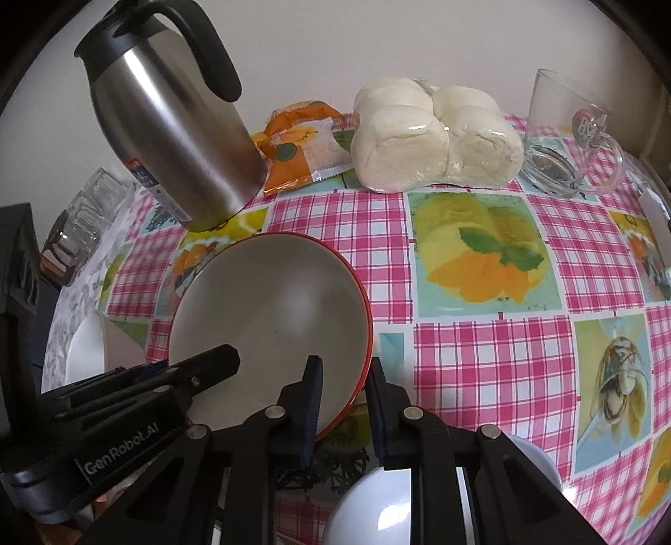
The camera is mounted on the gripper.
measured distance the surface at (178,110) to the surface at (355,441) (mm) = 280
farther-by the surface at (178,110) vs the surface at (360,328) (mm) = 30
true distance the surface at (443,268) to the surface at (206,195) (mm) = 222
camera-nearest of the surface at (206,195) and the surface at (275,369) = surface at (275,369)
viewer distance to the surface at (443,268) (mm) = 171
the surface at (355,441) depth estimate (mm) = 139
the surface at (145,199) z-depth (mm) = 335
